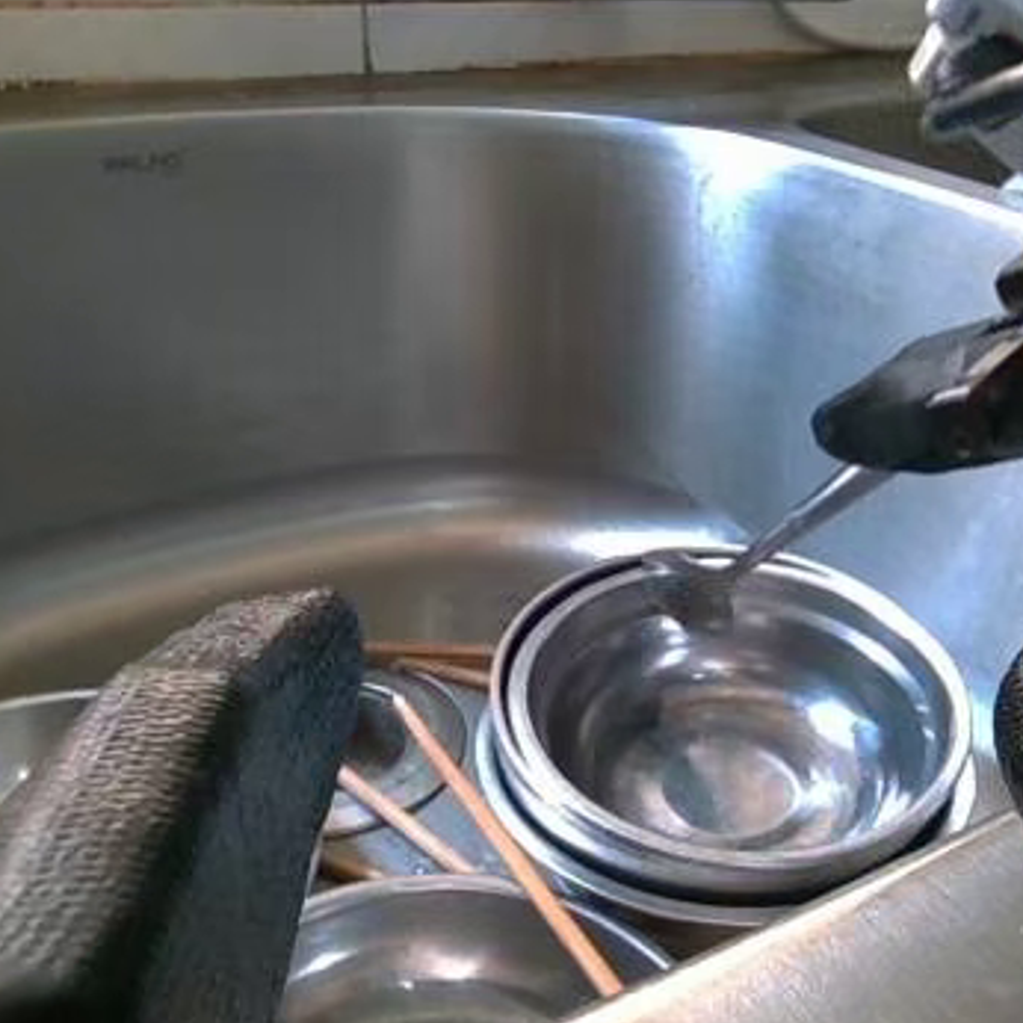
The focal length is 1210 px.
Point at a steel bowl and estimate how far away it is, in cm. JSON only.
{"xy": [761, 752], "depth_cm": 40.1}
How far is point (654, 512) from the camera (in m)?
0.54
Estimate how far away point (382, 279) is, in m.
0.52
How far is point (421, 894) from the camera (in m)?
0.33
